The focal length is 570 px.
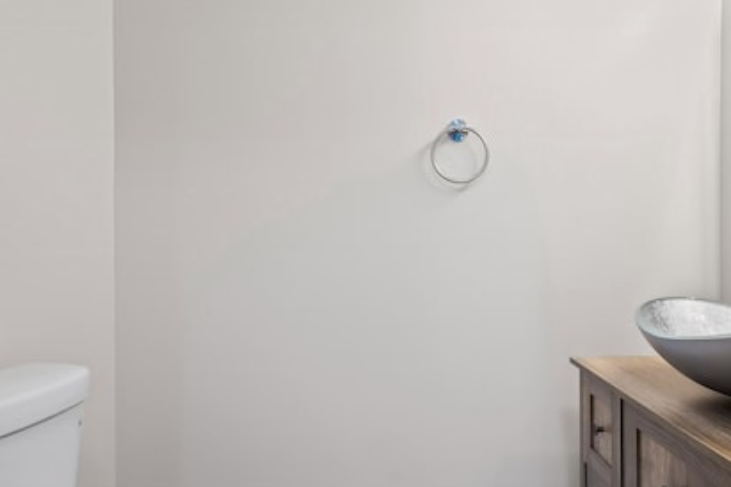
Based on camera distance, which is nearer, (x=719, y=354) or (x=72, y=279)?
(x=719, y=354)

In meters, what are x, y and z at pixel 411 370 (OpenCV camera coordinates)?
(0.13, 0.35, 1.56)

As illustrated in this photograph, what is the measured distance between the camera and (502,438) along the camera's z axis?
5.03 feet

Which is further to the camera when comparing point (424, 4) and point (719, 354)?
point (424, 4)

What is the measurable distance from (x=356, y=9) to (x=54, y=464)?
1265 millimetres

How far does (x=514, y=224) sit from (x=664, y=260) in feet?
1.38

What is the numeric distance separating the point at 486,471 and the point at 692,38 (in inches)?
51.9

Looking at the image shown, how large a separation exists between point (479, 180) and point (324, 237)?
0.45 m

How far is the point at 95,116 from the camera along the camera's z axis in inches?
62.2

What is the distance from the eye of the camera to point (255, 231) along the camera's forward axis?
5.27ft

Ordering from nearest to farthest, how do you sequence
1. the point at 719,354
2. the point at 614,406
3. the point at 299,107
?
the point at 719,354
the point at 614,406
the point at 299,107

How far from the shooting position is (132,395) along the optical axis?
1637 millimetres

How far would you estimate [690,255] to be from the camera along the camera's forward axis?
149cm

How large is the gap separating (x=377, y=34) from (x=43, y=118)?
2.74ft

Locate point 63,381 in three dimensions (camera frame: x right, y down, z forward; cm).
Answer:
(-54, 25, 109)

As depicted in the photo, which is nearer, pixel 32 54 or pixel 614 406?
pixel 614 406

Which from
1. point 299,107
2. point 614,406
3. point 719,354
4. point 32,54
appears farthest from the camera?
point 299,107

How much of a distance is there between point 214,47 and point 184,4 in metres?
0.14

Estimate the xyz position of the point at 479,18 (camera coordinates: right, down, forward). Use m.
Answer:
(0.31, -0.61, 1.55)

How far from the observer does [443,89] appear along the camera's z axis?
61.3 inches

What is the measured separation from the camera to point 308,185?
1593 millimetres

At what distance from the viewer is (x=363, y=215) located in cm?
157

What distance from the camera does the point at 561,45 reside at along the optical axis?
59.9 inches
